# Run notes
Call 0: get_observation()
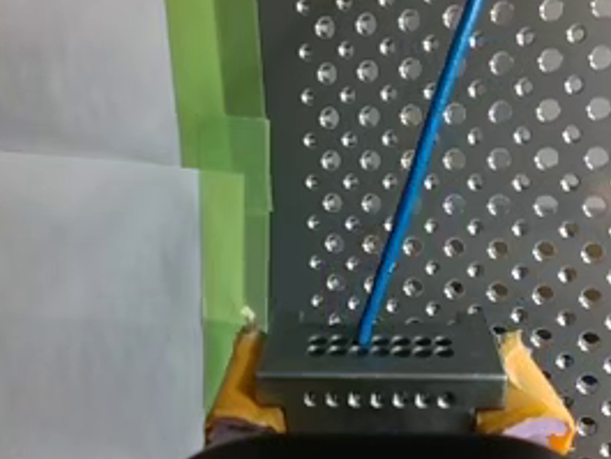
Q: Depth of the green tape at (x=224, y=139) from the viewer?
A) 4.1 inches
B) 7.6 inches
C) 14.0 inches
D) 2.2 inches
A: C) 14.0 inches
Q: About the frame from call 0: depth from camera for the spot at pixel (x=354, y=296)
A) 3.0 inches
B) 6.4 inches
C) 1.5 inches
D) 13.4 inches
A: D) 13.4 inches
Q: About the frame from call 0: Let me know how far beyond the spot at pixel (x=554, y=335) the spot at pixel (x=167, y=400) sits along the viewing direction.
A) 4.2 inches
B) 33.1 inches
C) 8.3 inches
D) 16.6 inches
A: A) 4.2 inches
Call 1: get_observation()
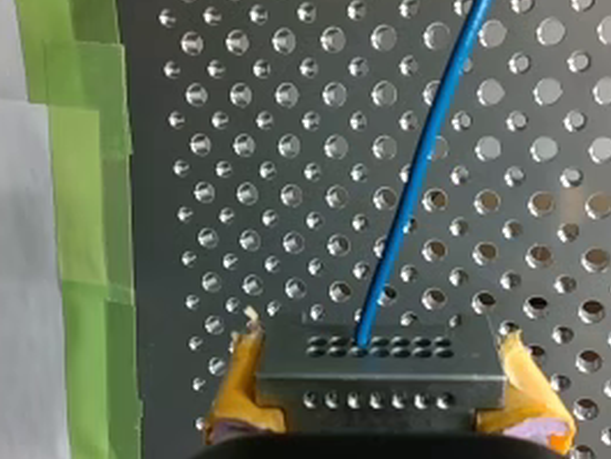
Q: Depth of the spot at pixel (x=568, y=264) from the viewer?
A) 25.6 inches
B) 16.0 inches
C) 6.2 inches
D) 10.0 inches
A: D) 10.0 inches
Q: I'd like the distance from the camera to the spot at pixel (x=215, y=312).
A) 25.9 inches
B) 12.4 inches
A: B) 12.4 inches
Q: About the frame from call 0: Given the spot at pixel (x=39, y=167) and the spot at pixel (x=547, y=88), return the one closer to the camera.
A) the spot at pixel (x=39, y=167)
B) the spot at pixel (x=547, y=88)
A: B) the spot at pixel (x=547, y=88)
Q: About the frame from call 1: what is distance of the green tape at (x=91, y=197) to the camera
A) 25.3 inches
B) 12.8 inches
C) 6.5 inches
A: B) 12.8 inches
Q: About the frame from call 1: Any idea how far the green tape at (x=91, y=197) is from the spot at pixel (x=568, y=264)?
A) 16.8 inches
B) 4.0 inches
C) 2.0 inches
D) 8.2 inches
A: D) 8.2 inches
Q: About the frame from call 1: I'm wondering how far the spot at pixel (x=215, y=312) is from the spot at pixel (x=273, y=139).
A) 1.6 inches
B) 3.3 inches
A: B) 3.3 inches
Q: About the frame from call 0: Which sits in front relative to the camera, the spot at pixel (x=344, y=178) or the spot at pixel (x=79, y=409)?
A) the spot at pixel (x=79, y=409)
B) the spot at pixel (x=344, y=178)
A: B) the spot at pixel (x=344, y=178)
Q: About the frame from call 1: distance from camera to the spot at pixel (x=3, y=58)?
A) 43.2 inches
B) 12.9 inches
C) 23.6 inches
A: B) 12.9 inches
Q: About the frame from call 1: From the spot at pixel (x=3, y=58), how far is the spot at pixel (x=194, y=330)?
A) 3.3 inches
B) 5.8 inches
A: B) 5.8 inches
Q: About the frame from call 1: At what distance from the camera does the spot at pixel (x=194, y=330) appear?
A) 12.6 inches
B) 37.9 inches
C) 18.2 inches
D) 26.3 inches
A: A) 12.6 inches
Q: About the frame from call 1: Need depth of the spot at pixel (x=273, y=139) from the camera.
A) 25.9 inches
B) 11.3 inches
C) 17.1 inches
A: B) 11.3 inches
